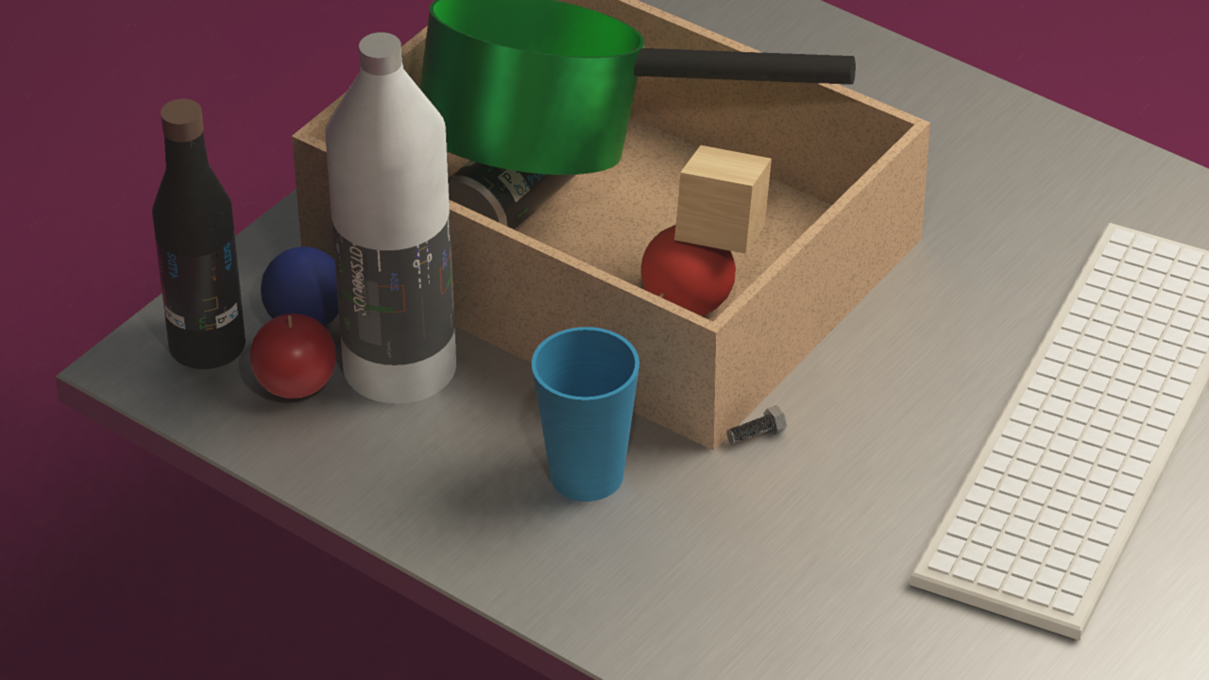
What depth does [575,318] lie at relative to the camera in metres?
2.62

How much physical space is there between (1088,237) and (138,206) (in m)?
1.34

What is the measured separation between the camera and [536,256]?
2606mm

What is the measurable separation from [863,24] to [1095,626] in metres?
0.73

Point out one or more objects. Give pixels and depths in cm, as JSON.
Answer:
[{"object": "bolt", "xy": [759, 425], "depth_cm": 261.3}, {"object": "keyboard", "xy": [1081, 439], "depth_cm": 259.8}]

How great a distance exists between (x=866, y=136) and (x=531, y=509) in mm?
431

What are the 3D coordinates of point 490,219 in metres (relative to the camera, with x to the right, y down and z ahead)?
(-0.086, -0.091, 2.627)

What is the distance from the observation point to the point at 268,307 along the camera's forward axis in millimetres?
2684

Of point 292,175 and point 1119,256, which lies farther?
point 292,175

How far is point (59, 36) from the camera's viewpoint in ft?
13.16

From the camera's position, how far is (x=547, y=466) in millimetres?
2600

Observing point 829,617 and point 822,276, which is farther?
point 822,276

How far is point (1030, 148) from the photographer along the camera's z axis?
287.7 cm

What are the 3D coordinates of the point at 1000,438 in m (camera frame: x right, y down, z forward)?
(0.297, 0.074, 2.595)

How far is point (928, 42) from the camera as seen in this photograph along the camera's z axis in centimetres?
399.2

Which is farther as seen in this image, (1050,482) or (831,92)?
(831,92)

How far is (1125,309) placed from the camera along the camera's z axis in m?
2.70

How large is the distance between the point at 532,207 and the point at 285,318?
0.813ft
